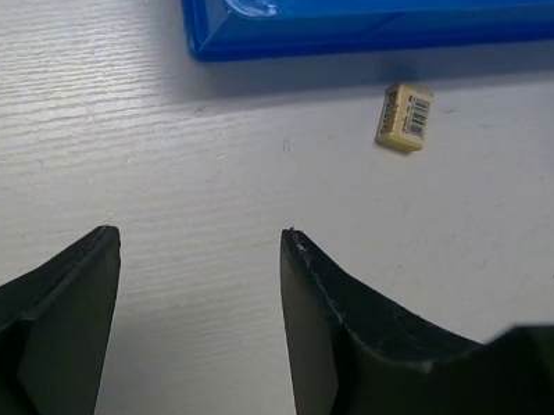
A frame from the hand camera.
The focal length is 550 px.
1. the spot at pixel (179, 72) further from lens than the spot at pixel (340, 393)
Yes
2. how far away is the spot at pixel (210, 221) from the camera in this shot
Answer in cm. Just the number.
27.3
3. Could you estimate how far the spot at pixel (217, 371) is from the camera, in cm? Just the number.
27.6
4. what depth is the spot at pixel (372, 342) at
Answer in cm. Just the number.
7.7
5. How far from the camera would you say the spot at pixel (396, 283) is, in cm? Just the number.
31.0
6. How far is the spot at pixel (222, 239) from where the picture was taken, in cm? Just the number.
27.6
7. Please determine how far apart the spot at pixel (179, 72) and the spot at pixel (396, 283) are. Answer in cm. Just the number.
16.3
